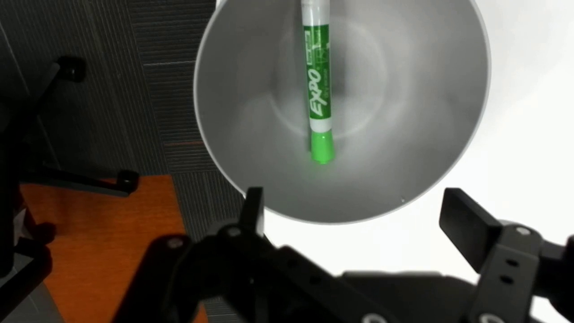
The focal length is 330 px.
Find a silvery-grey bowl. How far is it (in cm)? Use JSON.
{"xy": [417, 116], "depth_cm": 24.1}
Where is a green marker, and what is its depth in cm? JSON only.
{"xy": [319, 76], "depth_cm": 22.9}
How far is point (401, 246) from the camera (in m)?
0.33
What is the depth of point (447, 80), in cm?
21.8
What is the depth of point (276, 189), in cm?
23.8
